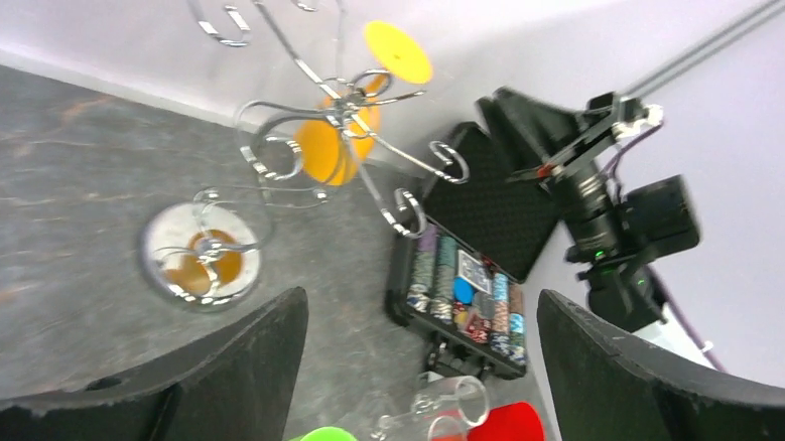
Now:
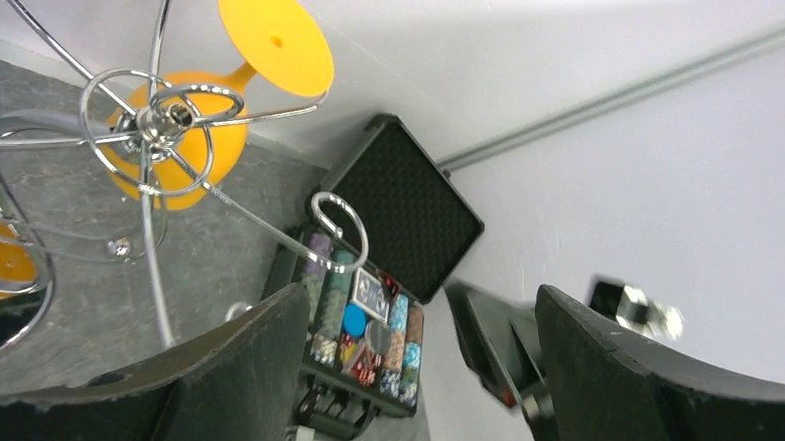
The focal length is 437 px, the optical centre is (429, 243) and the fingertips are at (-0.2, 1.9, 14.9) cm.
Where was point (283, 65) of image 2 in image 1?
[402, 68]
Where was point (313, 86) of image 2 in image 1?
[421, 77]
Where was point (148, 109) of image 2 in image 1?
[345, 92]
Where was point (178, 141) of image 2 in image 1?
[359, 108]
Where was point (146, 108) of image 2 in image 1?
[343, 92]
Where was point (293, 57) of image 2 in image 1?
[407, 64]
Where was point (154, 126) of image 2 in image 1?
[349, 100]
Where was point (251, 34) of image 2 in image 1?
[383, 53]
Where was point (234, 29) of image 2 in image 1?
[374, 50]
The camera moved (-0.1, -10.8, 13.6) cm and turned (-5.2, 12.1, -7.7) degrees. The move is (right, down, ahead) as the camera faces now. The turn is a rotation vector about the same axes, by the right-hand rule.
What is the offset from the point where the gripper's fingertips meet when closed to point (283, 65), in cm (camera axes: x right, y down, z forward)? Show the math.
Same point in image 1: (402, 68)
Lens distortion: small
With the camera's turn undone = (402, 68) rotated by (5.2, -12.1, 7.7) degrees = (332, 5)
Disparity in y = 5 - 65 = -60 px
Pixels from centre = 5 - 243 = -238 px
Depth = (focal length * move down - pixels from centre * move ahead) / disparity = (437 * (-10.8) - (-238) * 13.6) / (-60) = (-4719.6 - (-3236.8)) / (-60) = -1482.8 / (-60) = 24.7 cm
Right of the camera = (x - centre x) * depth / focal length = (283 - 429) * 24.7 / 437 = -8.3 cm
Down from the camera = (y - centre y) * depth / focal length = (65 - 243) * 24.7 / 437 = -10.1 cm
Offset = (right, down, depth) - fingertips = (-8.3, -10.1, 24.7) - (-0.2, 1.9, 14.9) = (-8.1, -12.0, 9.8) cm
Between the fingers? no
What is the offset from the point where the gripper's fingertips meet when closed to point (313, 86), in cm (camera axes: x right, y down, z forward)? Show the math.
Same point in image 1: (421, 77)
Lens distortion: small
With the camera's turn undone = (421, 77) rotated by (5.2, -12.1, 7.7) degrees = (352, 20)
Disparity in y = 20 - 86 = -66 px
Pixels from centre = 20 - 243 = -223 px
Depth = (focal length * move down - pixels from centre * move ahead) / disparity = (437 * (-10.8) - (-223) * 13.6) / (-66) = (-4719.6 - (-3032.8)) / (-66) = -1686.8 / (-66) = 25.6 cm
Right of the camera = (x - centre x) * depth / focal length = (313 - 429) * 25.6 / 437 = -6.8 cm
Down from the camera = (y - centre y) * depth / focal length = (86 - 243) * 25.6 / 437 = -9.2 cm
Offset = (right, down, depth) - fingertips = (-6.8, -9.2, 25.6) - (-0.2, 1.9, 14.9) = (-6.6, -11.1, 10.7) cm
Between the fingers? no
